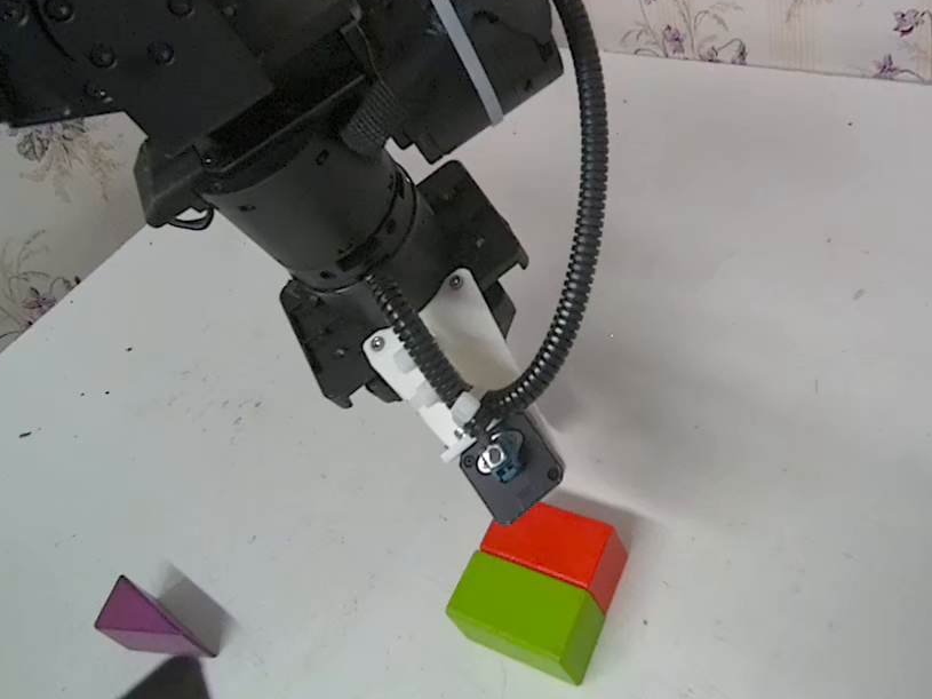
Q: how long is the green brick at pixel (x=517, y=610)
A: Roughly 0.066m
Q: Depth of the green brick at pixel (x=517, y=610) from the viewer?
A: Roughly 0.335m
